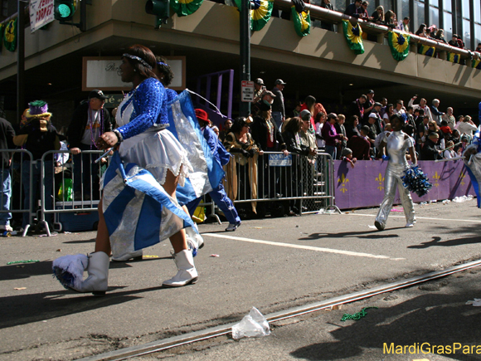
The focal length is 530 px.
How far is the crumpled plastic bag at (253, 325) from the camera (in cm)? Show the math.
Edge pixels: (231, 327), (269, 327)
Real size ≈ 23.3 cm
Size in pixels = 269 - 231 = 38 px
Distance from the camera = focal length · real size / size in pixels = 530 · 23.3 / 38 = 325.0 cm
